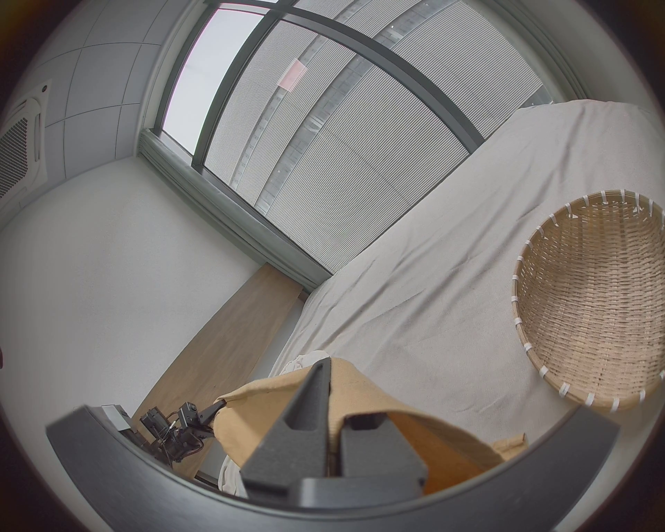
> Can you tell if point (x=322, y=306) is more than 2 m away from the camera?
No
> When you look at this photo, can you tell me which of the two, point (x=378, y=195) or point (x=461, y=336), is positioned farther away from the camera that took it?
Point (x=378, y=195)
> Which one is farther, camera-wise: point (x=331, y=161) or point (x=379, y=320)?
Point (x=331, y=161)
> is point (x=368, y=199) more distant from the lens than point (x=225, y=342)
Yes
> Next, the distance between point (x=322, y=306) and point (x=378, y=195).
0.786 m
